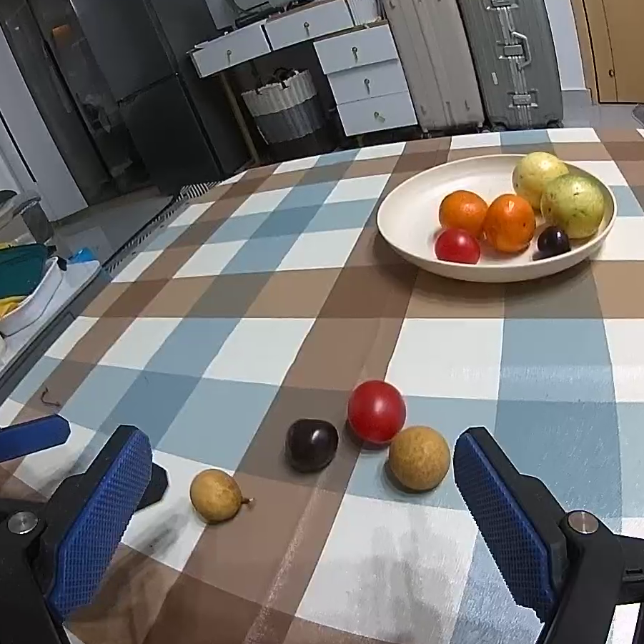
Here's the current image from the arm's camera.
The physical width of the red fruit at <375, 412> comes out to 2.8 cm.
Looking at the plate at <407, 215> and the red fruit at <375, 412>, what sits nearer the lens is the red fruit.
